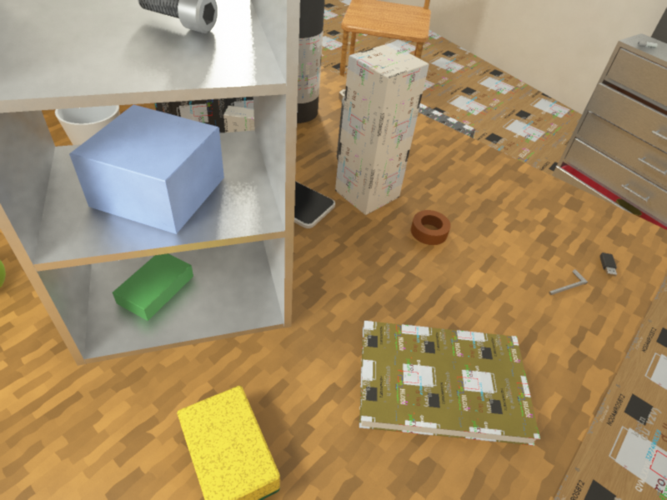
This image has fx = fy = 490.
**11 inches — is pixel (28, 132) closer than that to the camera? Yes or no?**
No

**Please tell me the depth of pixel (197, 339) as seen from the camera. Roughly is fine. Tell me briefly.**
About 22 inches.

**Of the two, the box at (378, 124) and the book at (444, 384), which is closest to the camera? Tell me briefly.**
The book, by the look of it.

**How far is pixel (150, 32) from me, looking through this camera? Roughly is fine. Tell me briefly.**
Looks like 16 inches.

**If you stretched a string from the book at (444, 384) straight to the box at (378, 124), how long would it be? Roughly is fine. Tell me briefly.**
Around 13 inches.

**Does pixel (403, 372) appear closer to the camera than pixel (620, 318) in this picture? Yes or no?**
Yes

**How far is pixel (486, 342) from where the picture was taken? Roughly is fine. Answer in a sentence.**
Its depth is about 22 inches.

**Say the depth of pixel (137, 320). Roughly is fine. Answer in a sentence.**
The camera is 22 inches from pixel (137, 320).

